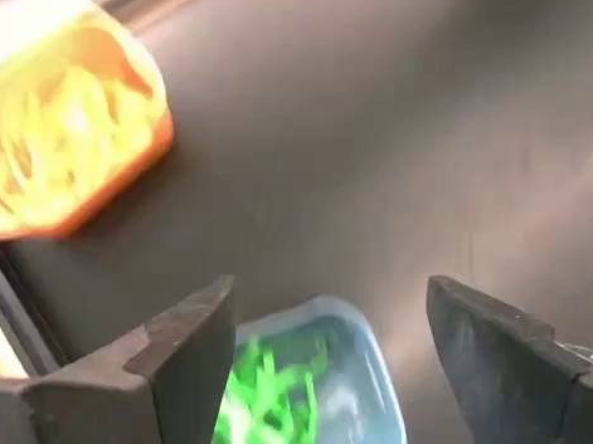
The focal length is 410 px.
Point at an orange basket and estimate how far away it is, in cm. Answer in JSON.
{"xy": [40, 130], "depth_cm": 29.7}
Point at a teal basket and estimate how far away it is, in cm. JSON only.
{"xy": [363, 356], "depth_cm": 25.7}
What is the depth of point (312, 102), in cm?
33.3
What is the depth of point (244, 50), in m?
0.343
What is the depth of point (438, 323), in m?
0.098
